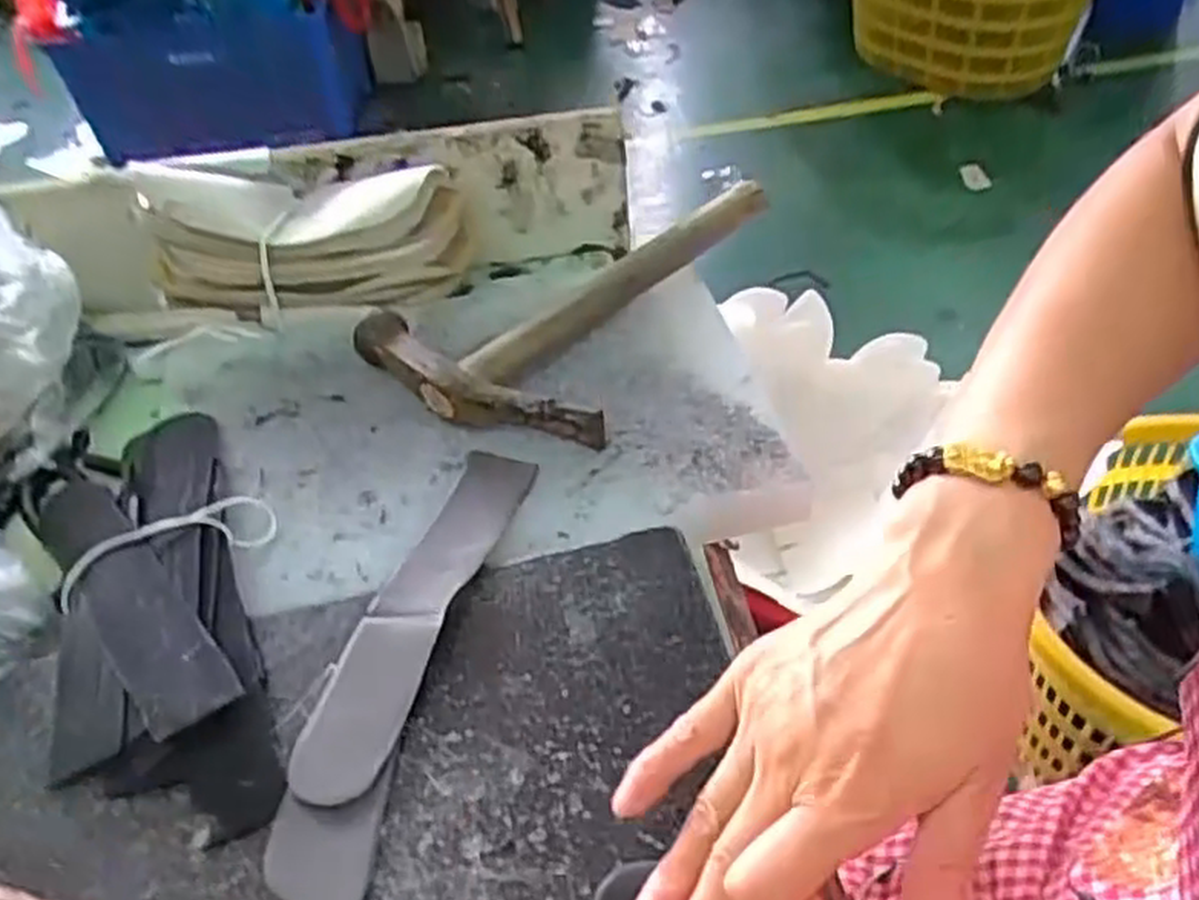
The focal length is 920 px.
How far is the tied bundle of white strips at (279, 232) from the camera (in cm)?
50.7
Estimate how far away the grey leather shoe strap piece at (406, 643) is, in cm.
38.0
